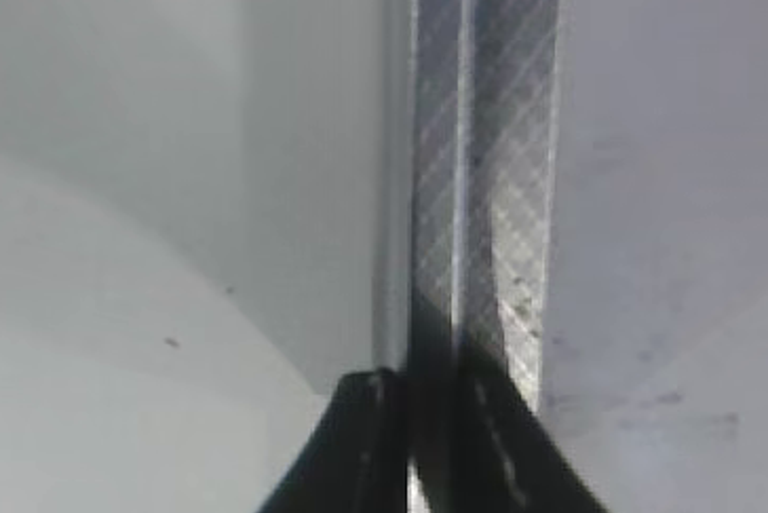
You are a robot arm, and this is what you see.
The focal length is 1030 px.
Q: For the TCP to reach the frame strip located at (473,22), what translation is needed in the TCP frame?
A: 0.004 meters to the right; 0.051 meters up; 0.010 meters forward
